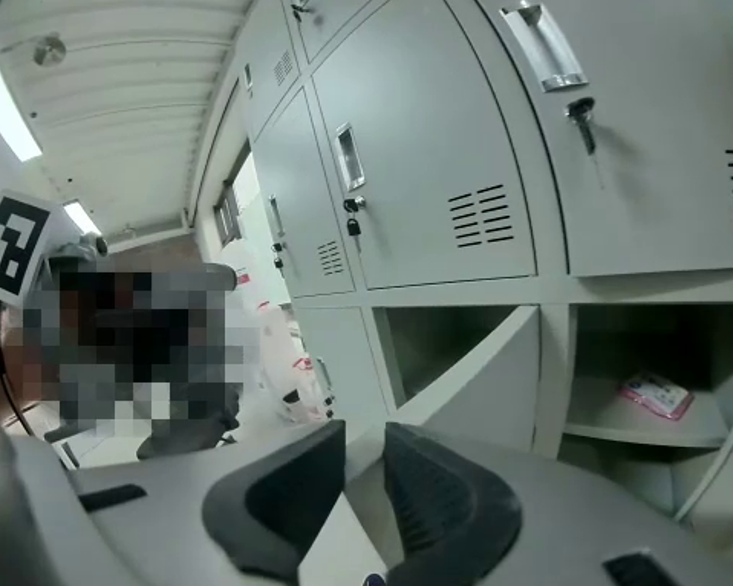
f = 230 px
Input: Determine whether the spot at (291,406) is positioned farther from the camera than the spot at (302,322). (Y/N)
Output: Y
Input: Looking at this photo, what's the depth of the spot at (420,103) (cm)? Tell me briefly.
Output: About 24.1 cm.
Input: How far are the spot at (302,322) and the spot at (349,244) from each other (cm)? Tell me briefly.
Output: Looks like 31.5 cm.
